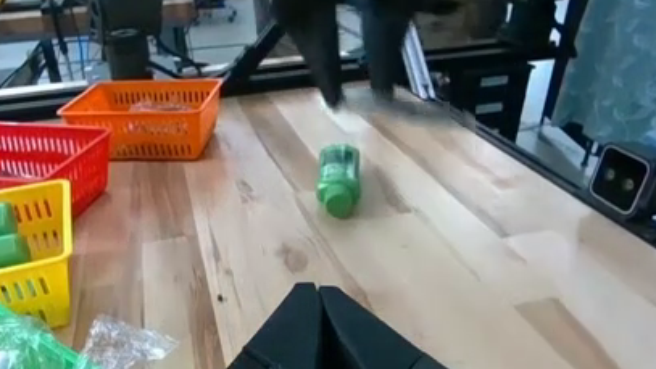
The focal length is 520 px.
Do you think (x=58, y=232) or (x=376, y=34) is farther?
(x=58, y=232)

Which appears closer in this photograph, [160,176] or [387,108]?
[160,176]

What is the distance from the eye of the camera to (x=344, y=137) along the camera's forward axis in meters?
0.69

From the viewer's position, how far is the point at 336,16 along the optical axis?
0.33 meters

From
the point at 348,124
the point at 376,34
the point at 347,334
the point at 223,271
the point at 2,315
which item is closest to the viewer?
the point at 347,334

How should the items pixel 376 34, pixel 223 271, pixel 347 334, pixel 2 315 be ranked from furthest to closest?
pixel 223 271, pixel 376 34, pixel 2 315, pixel 347 334

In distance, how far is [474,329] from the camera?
353 mm

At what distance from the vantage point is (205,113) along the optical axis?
622mm

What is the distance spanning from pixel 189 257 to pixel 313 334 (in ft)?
1.27

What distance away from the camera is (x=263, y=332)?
8.0 centimetres

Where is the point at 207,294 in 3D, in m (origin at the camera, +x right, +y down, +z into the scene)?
(-0.095, 0.086, 0.397)

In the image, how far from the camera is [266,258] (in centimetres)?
44.1

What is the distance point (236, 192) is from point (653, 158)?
379 millimetres

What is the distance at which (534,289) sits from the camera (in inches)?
15.55

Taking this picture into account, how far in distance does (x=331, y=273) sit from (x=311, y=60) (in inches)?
6.96

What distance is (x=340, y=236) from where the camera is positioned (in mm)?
471

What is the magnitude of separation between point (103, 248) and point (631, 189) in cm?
46.5

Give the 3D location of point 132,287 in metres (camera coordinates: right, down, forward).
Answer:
(-0.159, 0.084, 0.407)

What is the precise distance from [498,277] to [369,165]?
0.24 metres

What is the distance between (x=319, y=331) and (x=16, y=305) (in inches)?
13.48

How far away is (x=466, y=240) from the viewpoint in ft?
1.51

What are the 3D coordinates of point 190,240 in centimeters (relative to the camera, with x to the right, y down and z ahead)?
(-12.7, 5.2, 47.0)

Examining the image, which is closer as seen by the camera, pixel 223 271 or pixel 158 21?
pixel 223 271
